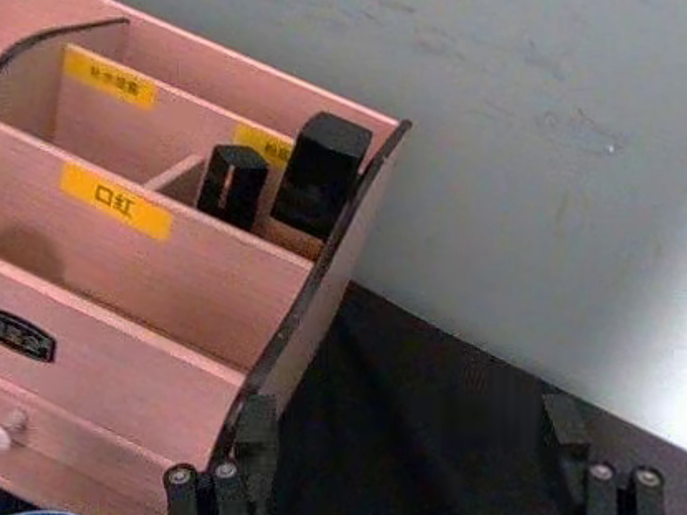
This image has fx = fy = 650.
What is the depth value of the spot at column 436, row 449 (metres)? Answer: 0.339 metres.
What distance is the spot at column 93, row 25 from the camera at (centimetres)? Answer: Roughly 32.6 centimetres from the viewpoint.
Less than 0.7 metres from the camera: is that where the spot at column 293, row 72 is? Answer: yes
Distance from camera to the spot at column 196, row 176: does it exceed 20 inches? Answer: no
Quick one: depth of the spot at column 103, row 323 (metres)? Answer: The depth is 0.218 metres.
